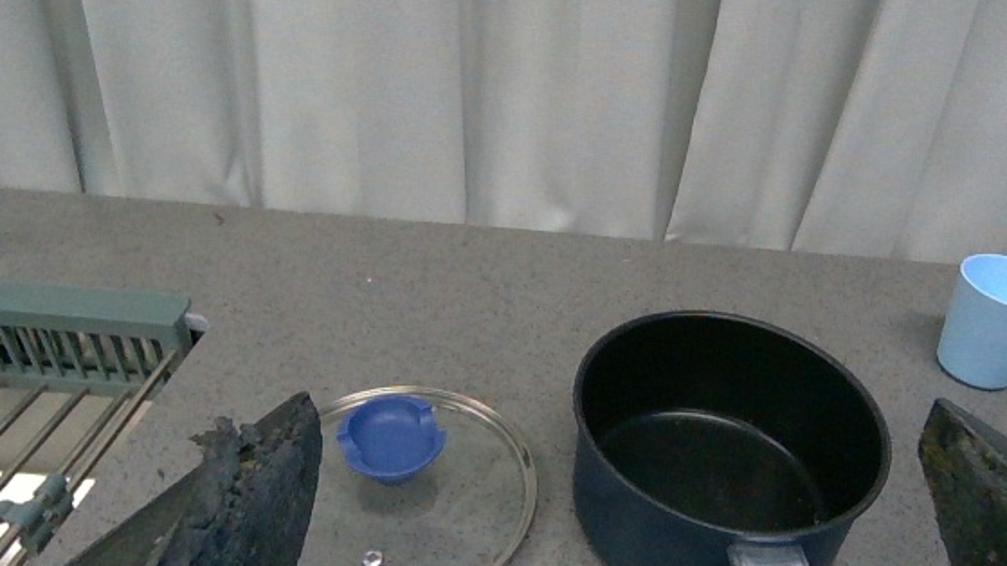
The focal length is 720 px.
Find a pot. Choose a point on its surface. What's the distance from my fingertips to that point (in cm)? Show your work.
Where the fingertips would meet: pixel (622, 420), depth ≈ 10.2 cm
Pot: pixel (735, 449), depth ≈ 47.4 cm
Forward = object depth - fingertip depth = 47.4 - 10.2 = 37.2 cm
Right of the fingertips ≈ 11.3 cm
Down from the fingertips ≈ 8.7 cm
Straight-line distance = √(forward² + right² + down²) = √(37.2² + 11.3² + 8.7²) = 39.8 cm
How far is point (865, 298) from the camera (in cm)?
65.2
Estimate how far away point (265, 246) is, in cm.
66.2
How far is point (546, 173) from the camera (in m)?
0.687
